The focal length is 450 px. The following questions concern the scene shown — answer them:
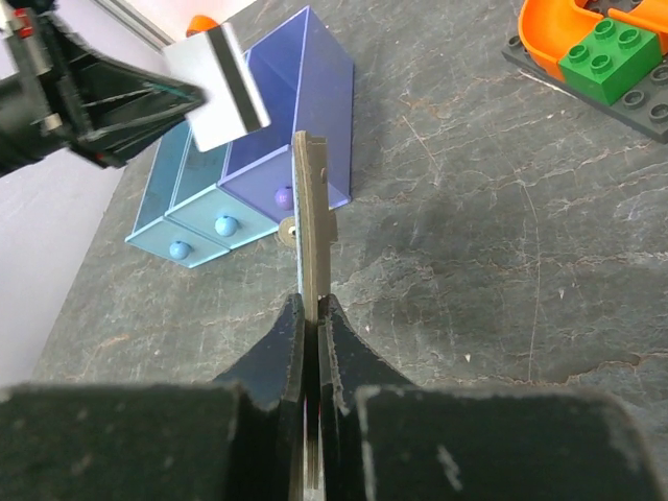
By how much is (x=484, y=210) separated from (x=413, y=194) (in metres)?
0.057

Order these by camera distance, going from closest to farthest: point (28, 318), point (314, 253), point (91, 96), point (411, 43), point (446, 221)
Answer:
point (314, 253), point (446, 221), point (91, 96), point (411, 43), point (28, 318)

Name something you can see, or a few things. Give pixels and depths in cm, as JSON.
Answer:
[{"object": "tray", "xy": [320, 115], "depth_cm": 35.3}, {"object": "thin white card", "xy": [217, 89], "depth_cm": 32.0}]

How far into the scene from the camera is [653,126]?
0.223 metres

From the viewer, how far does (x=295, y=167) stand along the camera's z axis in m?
0.112

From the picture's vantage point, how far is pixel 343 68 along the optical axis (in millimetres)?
413

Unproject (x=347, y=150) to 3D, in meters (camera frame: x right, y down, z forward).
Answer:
(0.011, -0.083, 0.377)

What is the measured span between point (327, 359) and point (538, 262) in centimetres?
18.5

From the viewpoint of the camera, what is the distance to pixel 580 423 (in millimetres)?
33

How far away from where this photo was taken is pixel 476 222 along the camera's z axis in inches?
10.82

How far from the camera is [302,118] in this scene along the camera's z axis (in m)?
0.327

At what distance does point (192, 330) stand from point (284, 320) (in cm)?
34.4

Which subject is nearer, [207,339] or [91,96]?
[91,96]

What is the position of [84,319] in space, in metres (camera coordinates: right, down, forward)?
(-0.359, 0.100, 0.632)

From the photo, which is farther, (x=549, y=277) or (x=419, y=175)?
(x=419, y=175)

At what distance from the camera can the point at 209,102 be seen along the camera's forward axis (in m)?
0.319

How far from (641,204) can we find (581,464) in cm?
23.2

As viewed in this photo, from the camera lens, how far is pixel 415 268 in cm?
29.0
